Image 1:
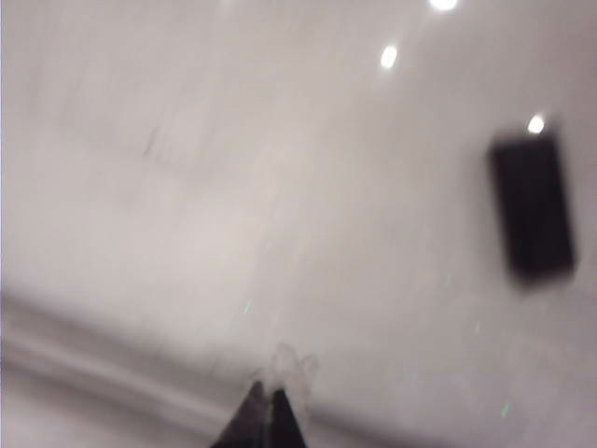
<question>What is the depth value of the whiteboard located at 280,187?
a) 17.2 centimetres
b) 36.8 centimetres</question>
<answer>b) 36.8 centimetres</answer>
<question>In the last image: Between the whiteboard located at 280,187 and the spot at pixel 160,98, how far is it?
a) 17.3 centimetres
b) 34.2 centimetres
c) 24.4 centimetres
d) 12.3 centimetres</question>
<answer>d) 12.3 centimetres</answer>
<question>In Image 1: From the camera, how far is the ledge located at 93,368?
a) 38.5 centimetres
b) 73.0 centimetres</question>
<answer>a) 38.5 centimetres</answer>
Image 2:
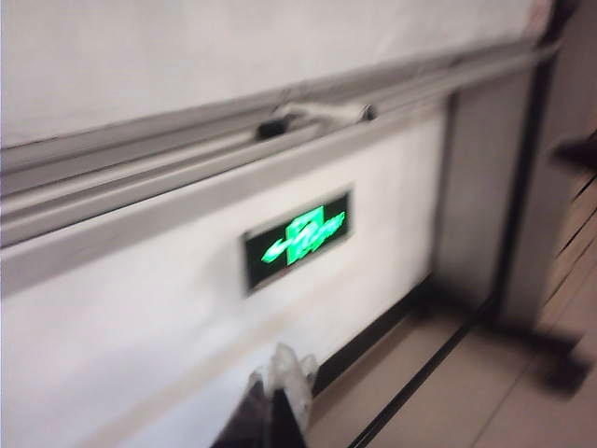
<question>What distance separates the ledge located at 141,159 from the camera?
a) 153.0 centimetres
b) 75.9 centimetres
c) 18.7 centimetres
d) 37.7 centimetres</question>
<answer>d) 37.7 centimetres</answer>
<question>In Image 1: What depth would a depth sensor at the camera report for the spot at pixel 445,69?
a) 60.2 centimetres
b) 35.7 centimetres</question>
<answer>b) 35.7 centimetres</answer>
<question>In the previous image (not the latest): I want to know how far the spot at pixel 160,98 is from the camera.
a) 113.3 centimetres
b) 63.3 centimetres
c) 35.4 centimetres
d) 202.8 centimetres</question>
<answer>c) 35.4 centimetres</answer>
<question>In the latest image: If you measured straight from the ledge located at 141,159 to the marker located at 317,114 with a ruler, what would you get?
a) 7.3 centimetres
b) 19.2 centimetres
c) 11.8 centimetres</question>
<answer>b) 19.2 centimetres</answer>
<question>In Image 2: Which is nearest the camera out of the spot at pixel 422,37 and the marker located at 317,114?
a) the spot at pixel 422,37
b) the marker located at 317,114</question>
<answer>b) the marker located at 317,114</answer>
